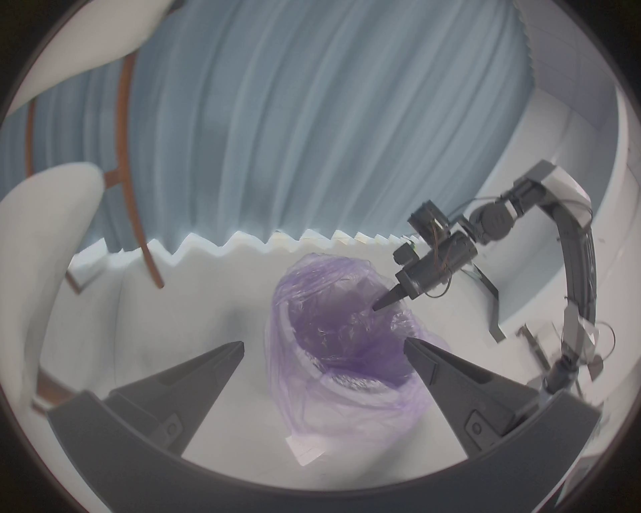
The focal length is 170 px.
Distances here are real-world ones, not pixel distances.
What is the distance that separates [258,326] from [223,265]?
0.939ft

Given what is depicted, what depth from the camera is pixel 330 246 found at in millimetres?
1008

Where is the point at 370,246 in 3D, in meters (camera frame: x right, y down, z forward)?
(0.358, -0.070, 1.195)

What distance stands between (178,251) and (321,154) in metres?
0.683

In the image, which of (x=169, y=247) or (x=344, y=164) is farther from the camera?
(x=344, y=164)

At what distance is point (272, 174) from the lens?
581 mm

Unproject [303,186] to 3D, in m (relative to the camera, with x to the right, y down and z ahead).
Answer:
(-0.066, -0.297, 0.704)

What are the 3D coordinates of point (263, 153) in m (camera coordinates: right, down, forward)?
(-0.198, -0.365, 0.542)

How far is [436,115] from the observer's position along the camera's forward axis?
64.7 centimetres

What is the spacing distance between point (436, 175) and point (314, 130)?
971 millimetres

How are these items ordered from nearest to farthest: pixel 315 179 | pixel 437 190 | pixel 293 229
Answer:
1. pixel 315 179
2. pixel 293 229
3. pixel 437 190

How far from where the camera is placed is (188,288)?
0.496 m

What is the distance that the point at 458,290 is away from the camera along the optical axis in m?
1.264

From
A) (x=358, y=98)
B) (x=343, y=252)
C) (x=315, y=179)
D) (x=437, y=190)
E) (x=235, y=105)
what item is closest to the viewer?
(x=235, y=105)

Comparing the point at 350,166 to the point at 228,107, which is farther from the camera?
the point at 350,166

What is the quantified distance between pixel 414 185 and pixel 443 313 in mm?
852

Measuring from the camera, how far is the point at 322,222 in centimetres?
93.9

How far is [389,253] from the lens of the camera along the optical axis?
1229mm

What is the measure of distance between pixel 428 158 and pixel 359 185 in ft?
1.842

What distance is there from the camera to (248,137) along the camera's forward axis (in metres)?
0.482

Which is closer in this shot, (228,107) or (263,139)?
(228,107)

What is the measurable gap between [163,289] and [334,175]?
846mm

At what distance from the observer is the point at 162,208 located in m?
0.411
